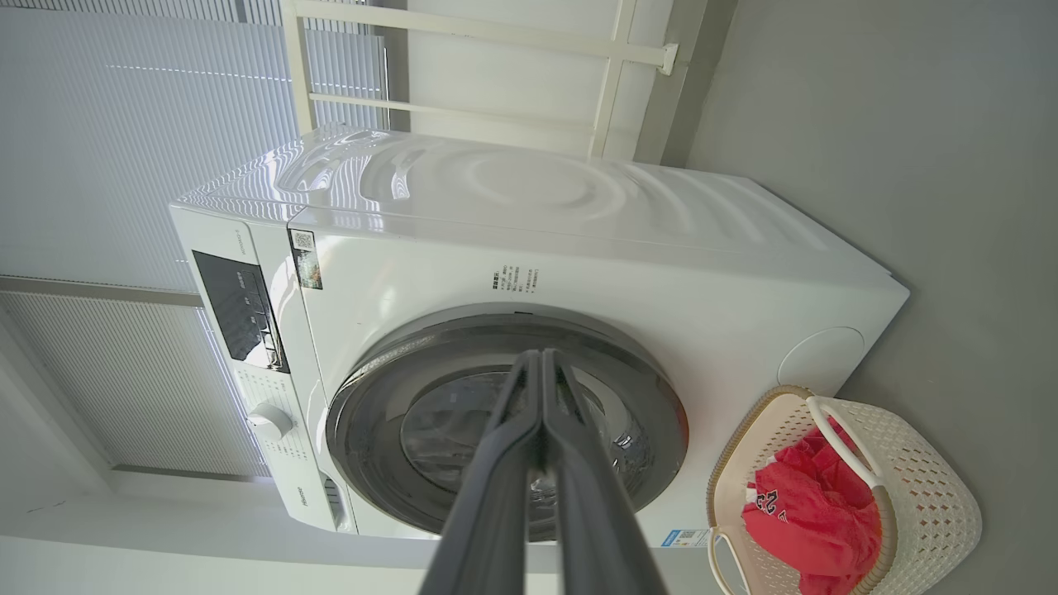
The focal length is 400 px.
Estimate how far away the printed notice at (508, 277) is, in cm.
42.7
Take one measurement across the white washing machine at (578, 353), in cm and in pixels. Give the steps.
Real span ~ 76.3 cm
Endpoints: (210, 316), (843, 380)
Span in pixels = sqrt((843 - 210)**2 + (380 - 316)**2) = 636 px
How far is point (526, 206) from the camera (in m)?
0.520
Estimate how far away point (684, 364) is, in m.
0.480
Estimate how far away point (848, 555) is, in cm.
42.1
